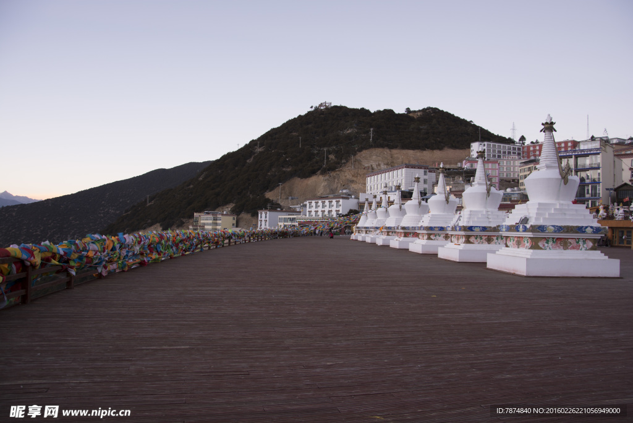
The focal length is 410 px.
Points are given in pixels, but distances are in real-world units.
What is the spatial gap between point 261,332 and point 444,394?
2.18 m

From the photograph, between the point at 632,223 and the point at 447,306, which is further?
the point at 632,223

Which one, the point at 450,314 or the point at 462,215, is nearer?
the point at 450,314

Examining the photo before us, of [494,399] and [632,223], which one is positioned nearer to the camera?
[494,399]

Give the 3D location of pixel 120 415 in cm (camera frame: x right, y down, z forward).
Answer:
(-128, 133, 267)

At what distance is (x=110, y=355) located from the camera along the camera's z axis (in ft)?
12.2

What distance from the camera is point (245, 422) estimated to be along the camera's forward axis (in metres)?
2.58

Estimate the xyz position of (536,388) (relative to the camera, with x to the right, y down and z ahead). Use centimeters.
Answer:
(169, 136, 313)

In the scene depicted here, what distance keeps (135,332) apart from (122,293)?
9.45 ft

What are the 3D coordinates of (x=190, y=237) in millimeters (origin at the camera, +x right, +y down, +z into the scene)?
(-5286, 1086, 17047)

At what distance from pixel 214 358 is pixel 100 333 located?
164 cm

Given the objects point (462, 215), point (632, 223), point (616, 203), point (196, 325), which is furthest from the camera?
point (616, 203)

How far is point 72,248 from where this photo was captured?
7387mm

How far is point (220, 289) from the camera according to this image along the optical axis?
7605 millimetres

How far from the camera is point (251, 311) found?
5621 mm

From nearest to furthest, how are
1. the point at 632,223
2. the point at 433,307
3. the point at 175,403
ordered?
1. the point at 175,403
2. the point at 433,307
3. the point at 632,223

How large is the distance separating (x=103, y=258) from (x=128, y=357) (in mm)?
6065

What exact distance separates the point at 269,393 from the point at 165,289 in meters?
5.22

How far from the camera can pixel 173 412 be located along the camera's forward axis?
2.68 metres

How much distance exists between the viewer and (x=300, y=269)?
445 inches

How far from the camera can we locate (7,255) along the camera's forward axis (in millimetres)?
5363

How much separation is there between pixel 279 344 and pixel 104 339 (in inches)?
71.7

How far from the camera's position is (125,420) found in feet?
8.52
